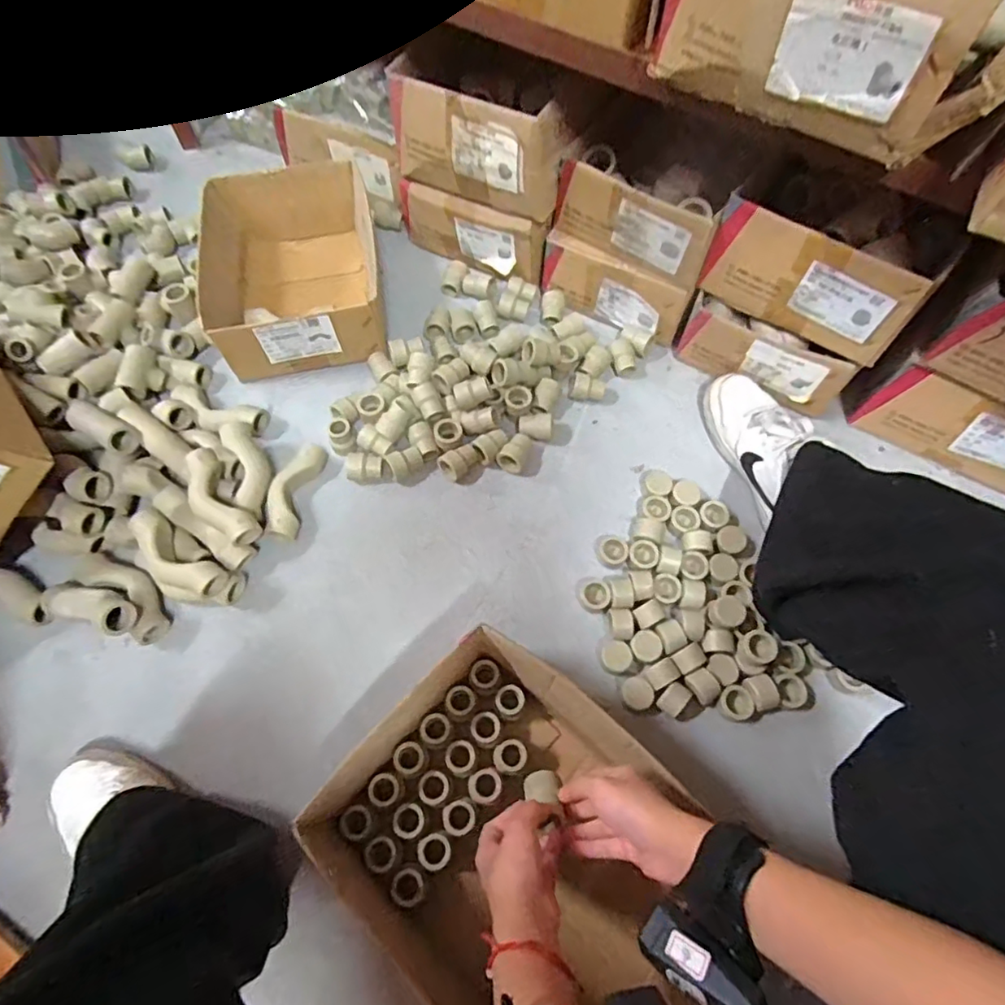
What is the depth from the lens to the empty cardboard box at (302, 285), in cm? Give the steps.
Edge pixels: (289, 165), (289, 375)
True size parallel to the image plane ≈ 28.7 cm
Apparent size = 375 - 165 = 210 px
Focal length ≈ 580 px
Depth = focal length · true size / apparent size = 580 · 28.7 / 210 = 79.3 cm
